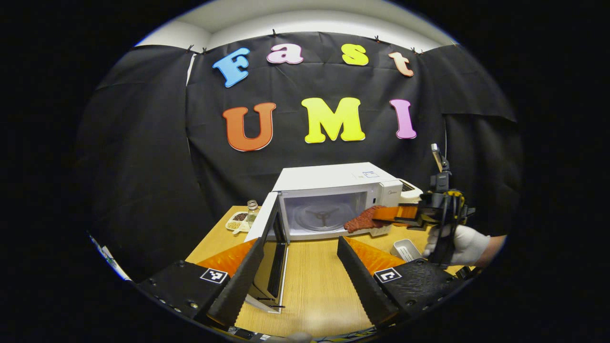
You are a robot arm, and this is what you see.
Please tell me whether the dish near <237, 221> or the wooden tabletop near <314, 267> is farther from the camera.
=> dish
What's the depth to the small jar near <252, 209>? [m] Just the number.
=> 0.405
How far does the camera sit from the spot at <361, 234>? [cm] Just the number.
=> 48.7
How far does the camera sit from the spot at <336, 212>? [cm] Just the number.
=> 57.7
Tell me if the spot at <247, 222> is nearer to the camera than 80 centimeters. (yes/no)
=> yes
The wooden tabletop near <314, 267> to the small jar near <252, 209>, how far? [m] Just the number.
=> 0.267
